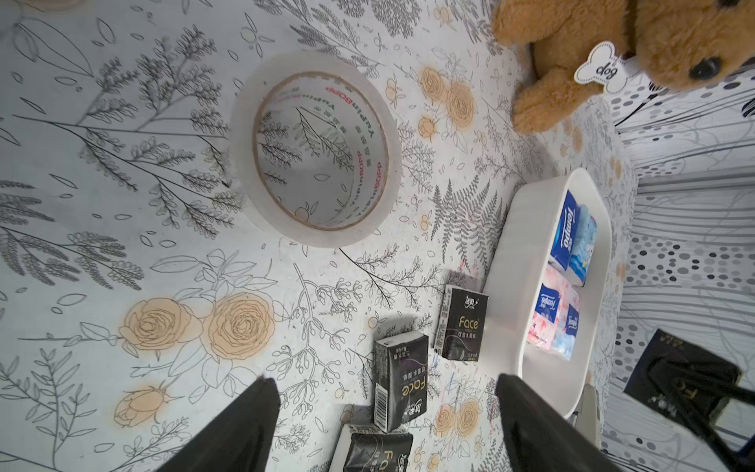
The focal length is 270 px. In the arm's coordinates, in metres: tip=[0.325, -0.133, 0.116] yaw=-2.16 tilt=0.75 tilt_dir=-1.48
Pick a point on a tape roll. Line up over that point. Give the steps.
Tape roll: at (315, 144)
Spot straight below the gripper: (290, 314)
Gap right in the picture ≈ 0.018 m
Gap up in the picture ≈ 0.110 m
Picture right, in the arm's axes = (cos(yaw), sin(yaw)) = (cos(-2.16), sin(-2.16)) = (-0.556, -0.831)
Picture up, in the arm's axes = (-sin(yaw), cos(yaw)) = (0.831, -0.556)
Move = gap right · picture right + gap up · picture up = 0.018 · (-0.556, -0.831) + 0.110 · (0.831, -0.556) = (0.081, -0.076) m
Goal = tip + move = (0.325, -0.133) + (0.081, -0.076) = (0.406, -0.209) m
Length of the move = √(0.081² + (-0.076)²) = 0.111 m
Lined up to begin with (within 0.02 m)? 0.111 ≥ 0.02, so no
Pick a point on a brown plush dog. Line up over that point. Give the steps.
Brown plush dog: at (690, 40)
Spot straight below the gripper: (290, 314)
Gap right in the picture ≈ 0.252 m
Gap up in the picture ≈ 0.186 m
Picture right, in the arm's axes = (cos(yaw), sin(yaw)) = (cos(-2.16), sin(-2.16)) = (-0.556, -0.831)
Picture up, in the arm's axes = (-sin(yaw), cos(yaw)) = (0.831, -0.556)
Move = gap right · picture right + gap up · picture up = 0.252 · (-0.556, -0.831) + 0.186 · (0.831, -0.556) = (0.014, -0.313) m
Goal = tip + move = (0.325, -0.133) + (0.014, -0.313) = (0.339, -0.446) m
Length of the move = √(0.014² + (-0.313)²) = 0.313 m
Lined up to begin with (within 0.02 m)? 0.313 ≥ 0.02, so no
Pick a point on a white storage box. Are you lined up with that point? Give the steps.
White storage box: at (554, 376)
Spot straight below the gripper: (290, 314)
Gap right in the picture ≈ 0.313 m
Gap up in the picture ≈ -0.118 m
Picture right, in the arm's axes = (cos(yaw), sin(yaw)) = (cos(-2.16), sin(-2.16)) = (-0.556, -0.831)
Picture up, in the arm's axes = (-sin(yaw), cos(yaw)) = (0.831, -0.556)
Move = gap right · picture right + gap up · picture up = 0.313 · (-0.556, -0.831) + (-0.118) · (0.831, -0.556) = (-0.272, -0.194) m
Goal = tip + move = (0.325, -0.133) + (-0.272, -0.194) = (0.053, -0.327) m
Length of the move = √((-0.272)² + (-0.194)²) = 0.334 m
Lined up (within 0.02 m)? 0.334 ≥ 0.02, so no
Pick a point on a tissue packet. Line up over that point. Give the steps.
Tissue packet: at (570, 212)
Spot straight below the gripper: (290, 314)
Gap right in the picture ≈ 0.276 m
Gap up in the picture ≈ 0.071 m
Picture right, in the arm's axes = (cos(yaw), sin(yaw)) = (cos(-2.16), sin(-2.16)) = (-0.556, -0.831)
Picture up, in the arm's axes = (-sin(yaw), cos(yaw)) = (0.831, -0.556)
Move = gap right · picture right + gap up · picture up = 0.276 · (-0.556, -0.831) + 0.071 · (0.831, -0.556) = (-0.094, -0.269) m
Goal = tip + move = (0.325, -0.133) + (-0.094, -0.269) = (0.231, -0.402) m
Length of the move = √((-0.094)² + (-0.269)²) = 0.285 m
Lined up to begin with (within 0.02 m)? 0.285 ≥ 0.02, so no
